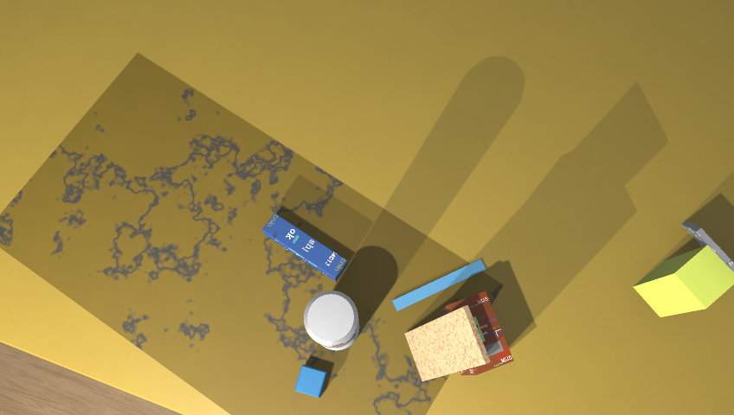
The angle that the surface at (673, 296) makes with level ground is 90 degrees.
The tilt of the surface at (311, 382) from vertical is 90 degrees.
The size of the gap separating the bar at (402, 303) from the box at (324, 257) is 7 cm.
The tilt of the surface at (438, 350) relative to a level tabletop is 67 degrees.
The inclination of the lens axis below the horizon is 75 degrees.
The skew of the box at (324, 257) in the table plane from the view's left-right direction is 33 degrees.
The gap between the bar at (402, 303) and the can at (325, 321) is 5 cm.
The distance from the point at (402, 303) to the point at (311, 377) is 14 cm.
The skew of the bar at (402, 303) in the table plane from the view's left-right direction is 25 degrees.
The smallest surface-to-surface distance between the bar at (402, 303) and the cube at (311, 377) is 11 cm.
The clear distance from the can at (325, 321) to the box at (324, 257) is 3 cm.
